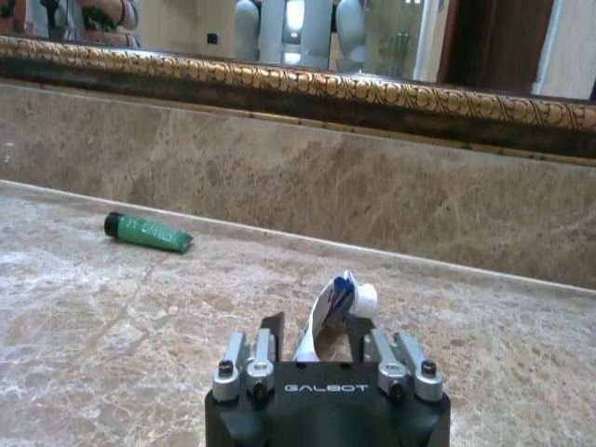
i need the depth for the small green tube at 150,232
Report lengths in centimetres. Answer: Close to 36.7 cm.
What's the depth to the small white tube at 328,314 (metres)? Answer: I'd estimate 0.274 m.
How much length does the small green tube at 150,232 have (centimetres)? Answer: 10.4 cm end to end.
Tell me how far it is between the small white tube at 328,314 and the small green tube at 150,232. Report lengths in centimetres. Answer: About 23.3 cm.
